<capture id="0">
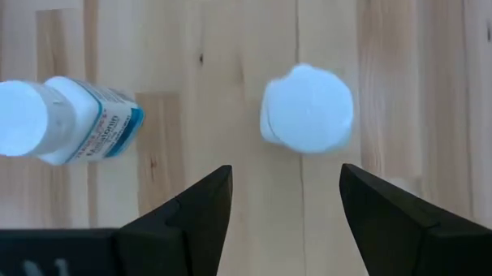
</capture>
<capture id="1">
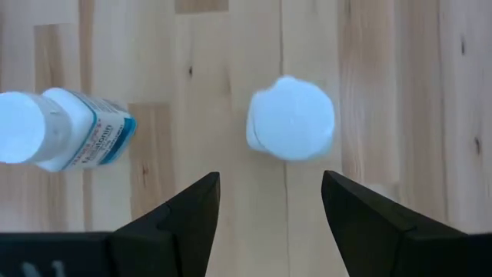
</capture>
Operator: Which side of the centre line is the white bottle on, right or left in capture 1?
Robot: Left.
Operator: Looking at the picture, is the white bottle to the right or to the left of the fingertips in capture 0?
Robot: Left.
